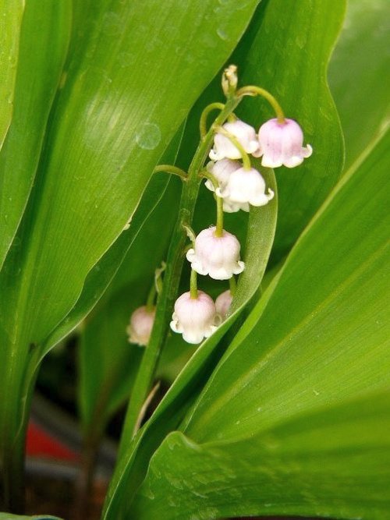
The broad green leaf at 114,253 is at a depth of 17.8 centimetres.
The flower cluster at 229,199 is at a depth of 15.6 centimetres.
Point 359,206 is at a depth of 14.8 centimetres.
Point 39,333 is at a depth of 17.9 centimetres.
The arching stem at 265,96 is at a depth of 15.1 centimetres.
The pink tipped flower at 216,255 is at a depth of 15.7 centimetres.
